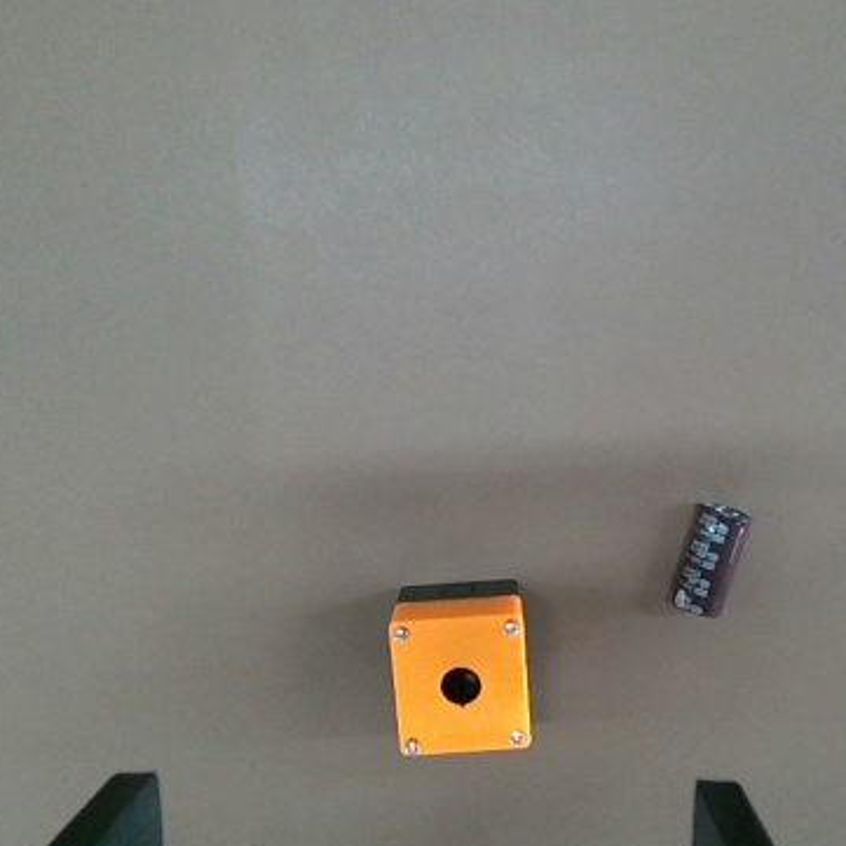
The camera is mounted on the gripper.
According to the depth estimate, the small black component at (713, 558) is 51.6 cm from the camera.
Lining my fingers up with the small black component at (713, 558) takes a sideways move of 13.8 cm right.
